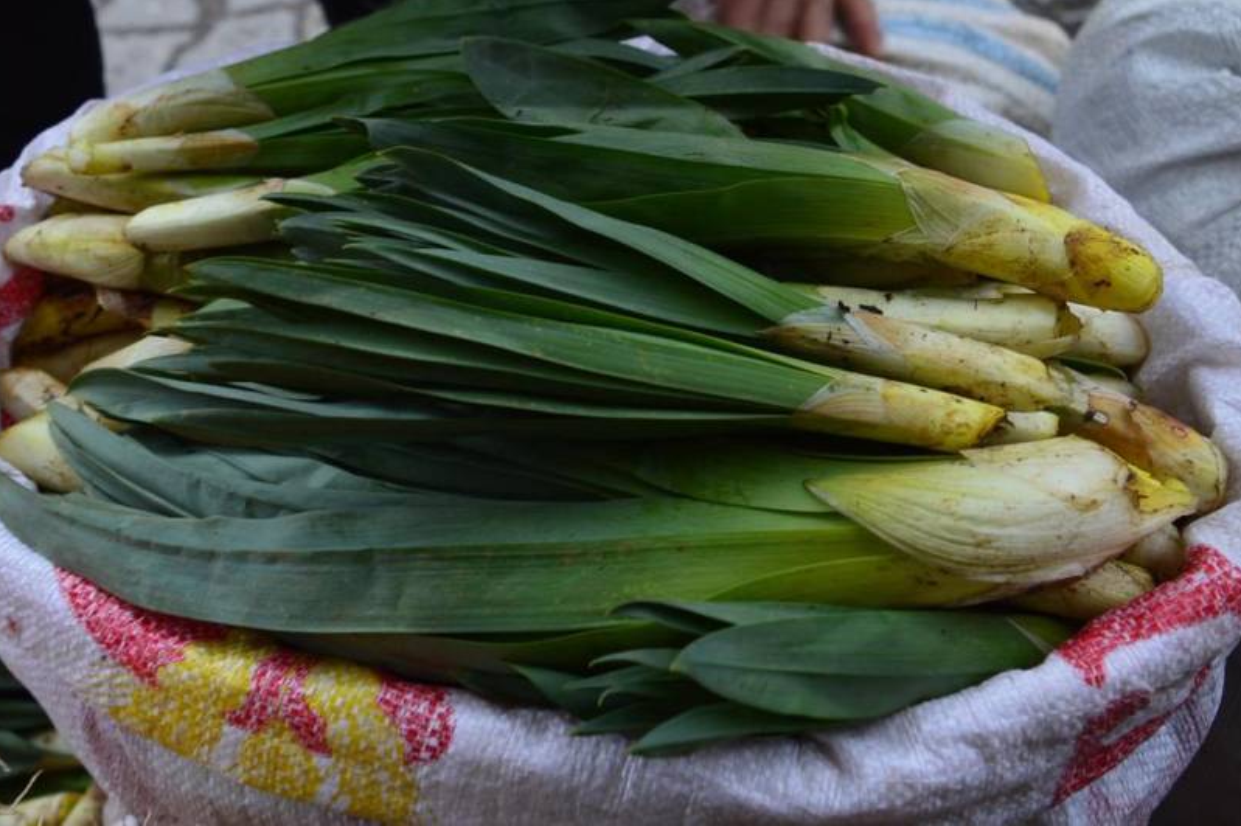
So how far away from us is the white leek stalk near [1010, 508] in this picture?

75.2 centimetres

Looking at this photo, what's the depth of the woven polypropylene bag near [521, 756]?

74.9 centimetres

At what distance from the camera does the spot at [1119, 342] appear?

87.5 centimetres

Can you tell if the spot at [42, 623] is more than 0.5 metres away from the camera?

yes

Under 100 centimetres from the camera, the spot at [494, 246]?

yes

